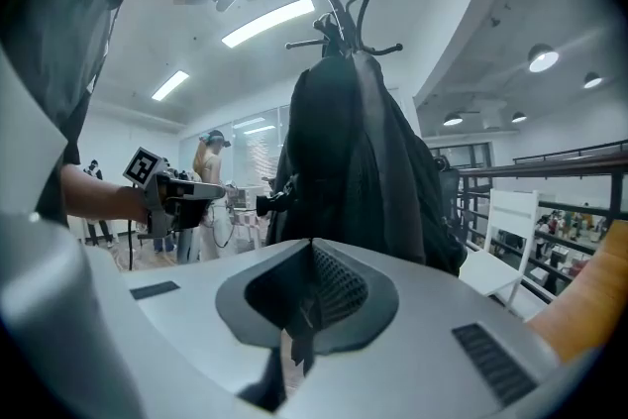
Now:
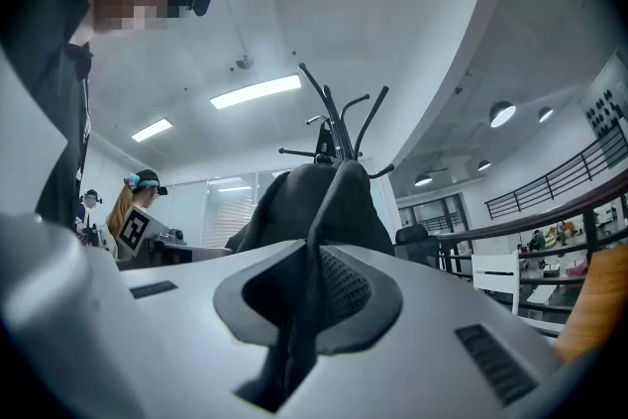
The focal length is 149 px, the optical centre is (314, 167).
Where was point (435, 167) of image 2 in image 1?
[467, 108]
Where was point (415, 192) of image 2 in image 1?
[443, 133]
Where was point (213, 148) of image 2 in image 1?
[232, 89]
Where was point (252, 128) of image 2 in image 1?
[268, 62]
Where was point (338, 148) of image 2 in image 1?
[341, 29]
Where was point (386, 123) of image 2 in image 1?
[414, 48]
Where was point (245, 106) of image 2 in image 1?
[258, 40]
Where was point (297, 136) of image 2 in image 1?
hidden
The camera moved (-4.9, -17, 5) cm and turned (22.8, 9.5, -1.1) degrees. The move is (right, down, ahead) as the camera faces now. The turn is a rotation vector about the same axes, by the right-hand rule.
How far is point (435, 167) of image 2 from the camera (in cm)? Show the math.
Same point in image 1: (467, 108)
Lens distortion: too large to triangulate
Depth ≈ 411.9 cm
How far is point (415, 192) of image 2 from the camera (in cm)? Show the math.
Same point in image 1: (443, 133)
Lens distortion: too large to triangulate
Depth ≈ 464.3 cm
